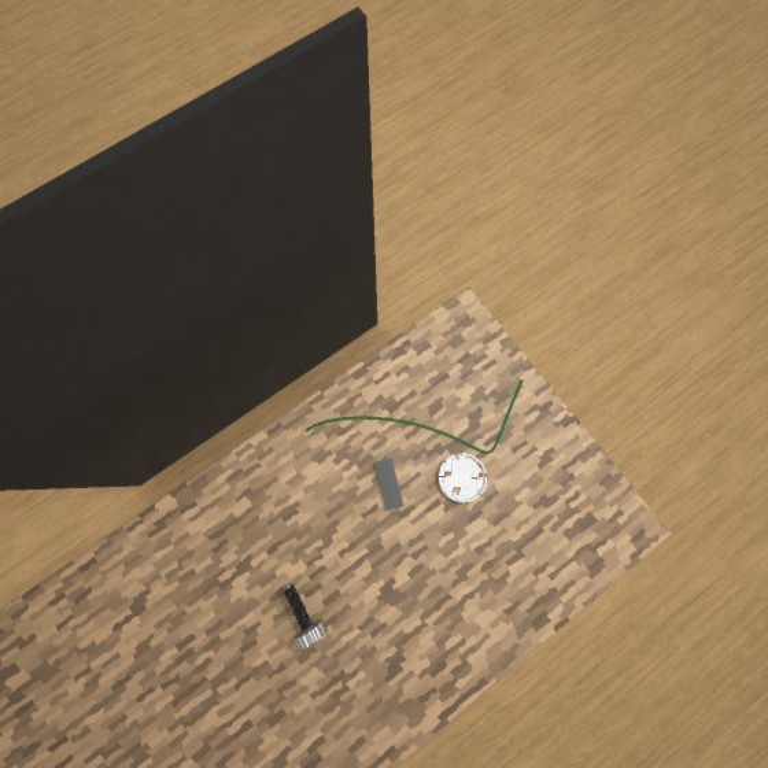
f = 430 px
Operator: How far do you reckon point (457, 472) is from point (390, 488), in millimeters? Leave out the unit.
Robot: 112
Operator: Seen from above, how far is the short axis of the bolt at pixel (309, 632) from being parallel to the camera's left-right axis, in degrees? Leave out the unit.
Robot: 29
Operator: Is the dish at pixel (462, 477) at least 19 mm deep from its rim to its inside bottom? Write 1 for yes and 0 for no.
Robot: 0
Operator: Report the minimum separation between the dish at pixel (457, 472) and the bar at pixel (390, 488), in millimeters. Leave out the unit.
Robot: 64
